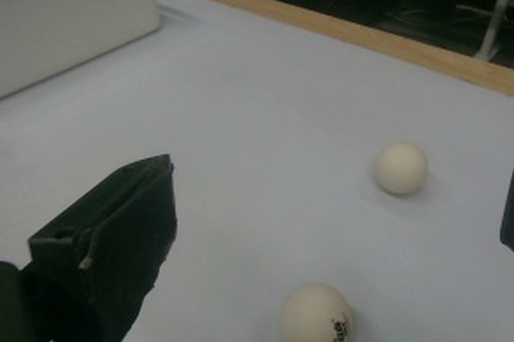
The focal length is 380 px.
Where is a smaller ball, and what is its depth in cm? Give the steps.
Location: (402, 167)
Edge pixels: (376, 168), (427, 168)
Apparent size = 427 - 376 = 51 px
True size: about 3.7 cm
Distance from the camera = focal length * true size / apparent size = 380 * 3.7 / 51 = 27.6 cm
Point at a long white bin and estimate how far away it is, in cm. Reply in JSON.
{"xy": [30, 14], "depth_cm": 37.8}
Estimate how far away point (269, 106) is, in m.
0.388
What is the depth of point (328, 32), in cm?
55.1
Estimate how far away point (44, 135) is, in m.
0.353
